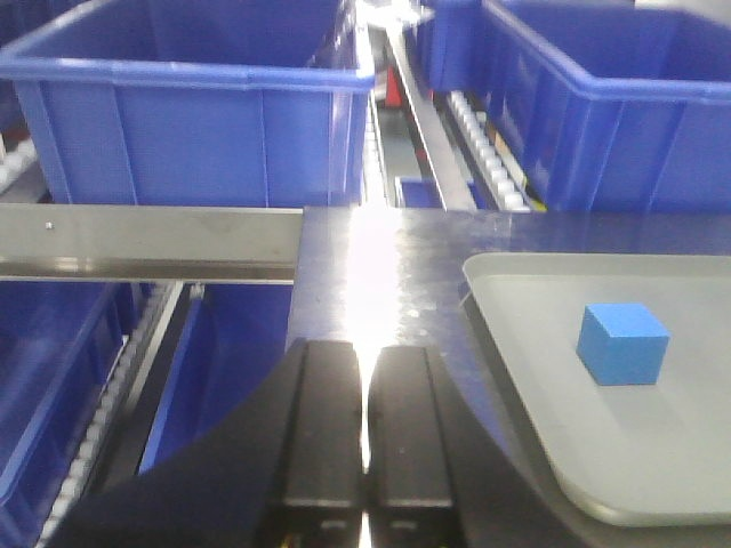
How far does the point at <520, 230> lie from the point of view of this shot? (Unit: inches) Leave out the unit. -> 21.4
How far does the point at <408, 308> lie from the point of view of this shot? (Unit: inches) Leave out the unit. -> 16.0
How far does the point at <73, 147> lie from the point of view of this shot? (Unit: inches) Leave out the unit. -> 21.6
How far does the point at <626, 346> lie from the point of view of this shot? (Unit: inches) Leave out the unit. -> 12.6
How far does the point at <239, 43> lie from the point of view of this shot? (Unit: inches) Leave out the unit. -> 35.9
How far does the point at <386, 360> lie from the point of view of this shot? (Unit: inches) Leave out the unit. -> 4.4
